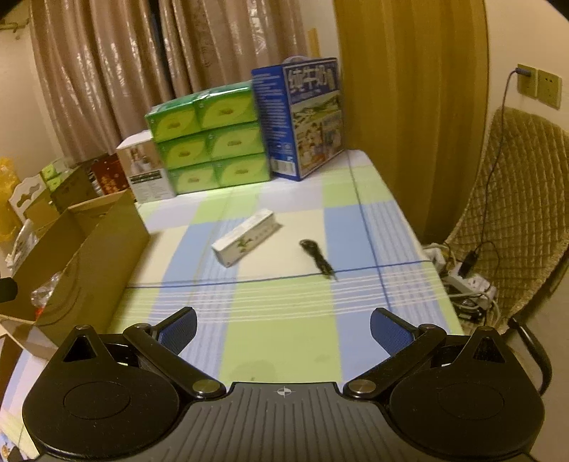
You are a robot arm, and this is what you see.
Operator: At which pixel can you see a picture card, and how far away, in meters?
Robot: No picture card in view, so I can't say.
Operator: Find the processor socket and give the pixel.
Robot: The camera can't see the processor socket from here.
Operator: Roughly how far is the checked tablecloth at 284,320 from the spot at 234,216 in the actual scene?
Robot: The distance is about 0.286 metres.
